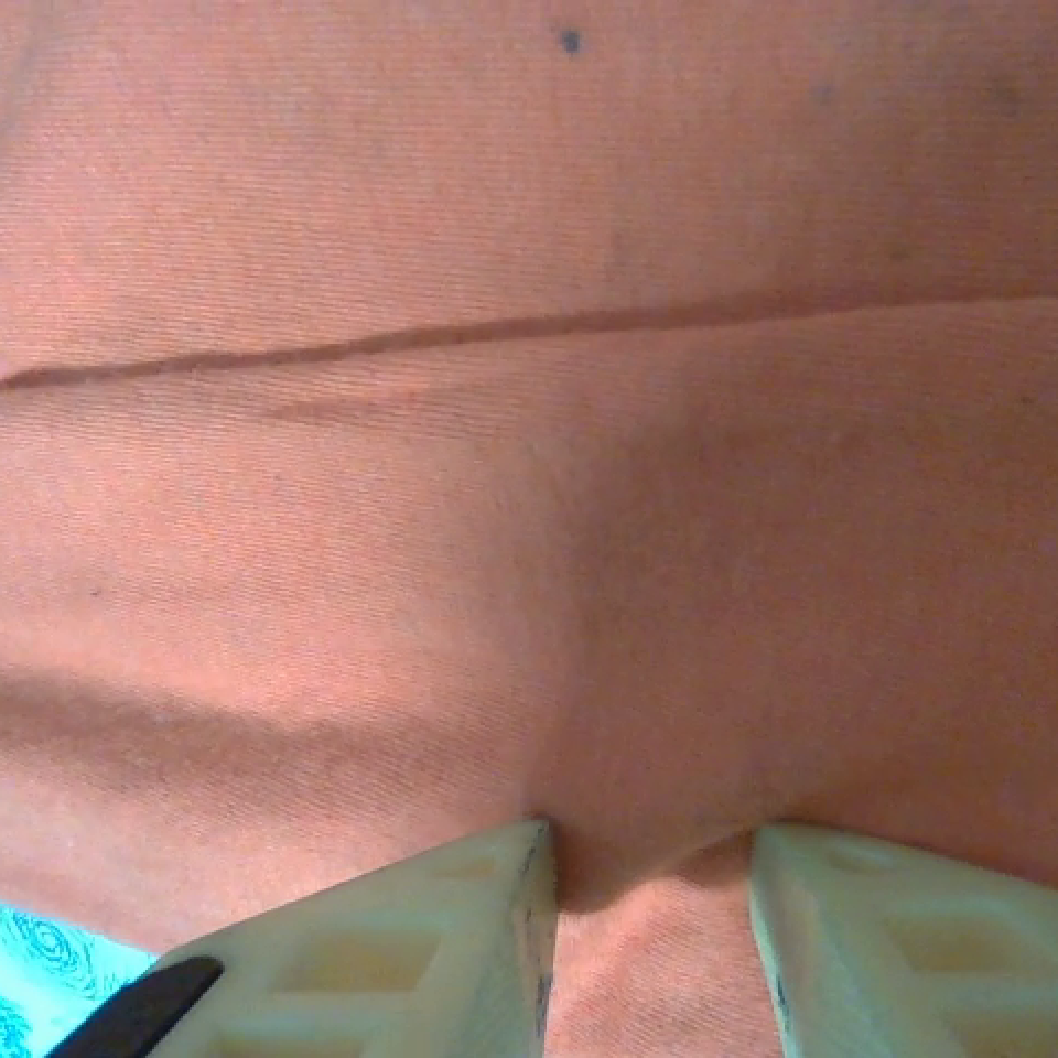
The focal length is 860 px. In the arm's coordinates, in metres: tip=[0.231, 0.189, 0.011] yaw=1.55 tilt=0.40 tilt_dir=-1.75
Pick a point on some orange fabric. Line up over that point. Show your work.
Orange fabric: at (666, 428)
Going straight down, the gripper lands at: (670, 850)
Offset right in the picture ≈ 0.001 m
Offset up in the picture ≈ 0.047 m
Picture right, in the arm's axes = (cos(yaw), sin(yaw)) = (cos(1.55), sin(1.55)) = (0.021, 1.000)
Picture up, in the arm's axes = (-sin(yaw), cos(yaw)) = (-1.000, 0.021)
Move = offset right × picture right + offset up × picture up = 0.001 × (0.021, 1.000) + 0.047 × (-1.000, 0.021) = (-0.047, 0.002) m
Target = tip + move = (0.231, 0.189) + (-0.047, 0.002) = (0.184, 0.191) m
Distance to move = √((-0.047)² + 0.002²) = 0.047 m
Lined up already (within 0.02 m)? 0.047 ≥ 0.02, so no
